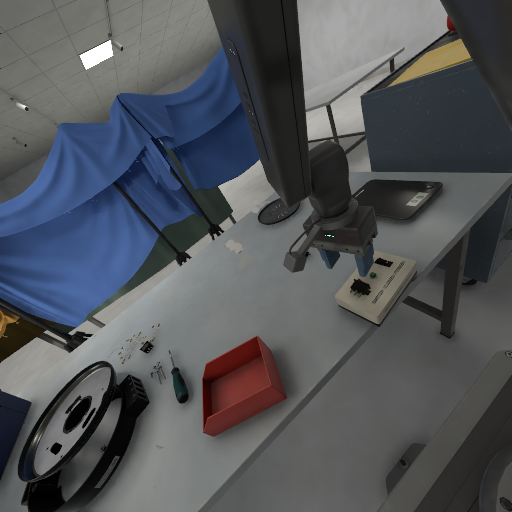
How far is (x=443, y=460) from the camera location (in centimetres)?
15.9

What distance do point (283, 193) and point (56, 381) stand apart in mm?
1079

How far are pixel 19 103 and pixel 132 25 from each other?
2.436 meters

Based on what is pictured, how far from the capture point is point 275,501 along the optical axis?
2.706ft

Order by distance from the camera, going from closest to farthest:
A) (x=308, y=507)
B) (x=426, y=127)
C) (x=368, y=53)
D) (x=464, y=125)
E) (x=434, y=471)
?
(x=434, y=471) → (x=464, y=125) → (x=426, y=127) → (x=308, y=507) → (x=368, y=53)

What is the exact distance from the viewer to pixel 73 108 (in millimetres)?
5446

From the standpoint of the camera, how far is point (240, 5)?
0.112 metres

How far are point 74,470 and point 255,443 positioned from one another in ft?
1.527

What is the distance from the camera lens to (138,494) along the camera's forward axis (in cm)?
38.3

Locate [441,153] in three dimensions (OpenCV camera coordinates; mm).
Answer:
(648, -358, 729)

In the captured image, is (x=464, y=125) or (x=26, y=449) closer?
(x=26, y=449)

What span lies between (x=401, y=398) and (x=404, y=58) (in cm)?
702.9

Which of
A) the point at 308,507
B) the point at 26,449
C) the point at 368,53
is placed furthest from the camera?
the point at 368,53

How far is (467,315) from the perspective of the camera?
965mm

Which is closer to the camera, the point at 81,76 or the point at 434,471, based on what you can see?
the point at 434,471

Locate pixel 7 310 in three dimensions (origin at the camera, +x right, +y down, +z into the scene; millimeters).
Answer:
(-1255, 275, 1053)

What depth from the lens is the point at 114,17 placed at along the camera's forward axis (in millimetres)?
3302

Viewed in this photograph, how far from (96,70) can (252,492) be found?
6.934 metres

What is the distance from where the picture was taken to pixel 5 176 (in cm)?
718.1

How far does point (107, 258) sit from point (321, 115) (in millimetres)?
5786

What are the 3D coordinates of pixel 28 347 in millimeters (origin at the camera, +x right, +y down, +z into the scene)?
(-3453, 1389, 3166)

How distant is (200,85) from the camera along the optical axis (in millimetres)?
1134

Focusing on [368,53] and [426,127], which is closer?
[426,127]
